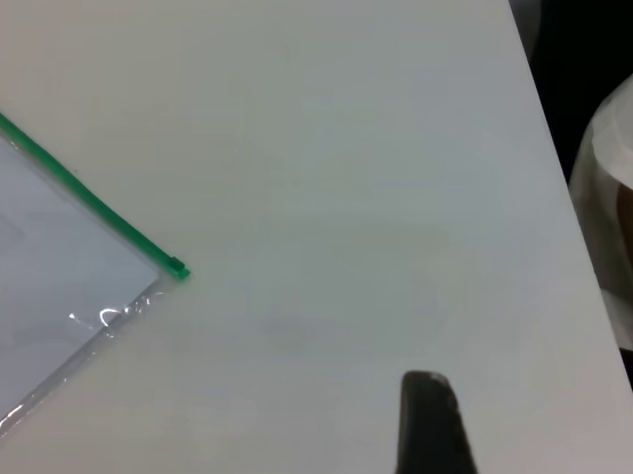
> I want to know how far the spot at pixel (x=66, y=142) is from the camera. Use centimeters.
~56.3 cm
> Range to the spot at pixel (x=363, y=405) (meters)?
~0.474 m
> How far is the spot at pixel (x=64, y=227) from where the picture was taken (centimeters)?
~52.1 cm
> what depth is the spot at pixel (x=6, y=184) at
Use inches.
~21.1 in
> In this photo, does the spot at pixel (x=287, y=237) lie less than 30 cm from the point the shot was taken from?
no
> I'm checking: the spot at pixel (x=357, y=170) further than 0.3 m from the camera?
yes
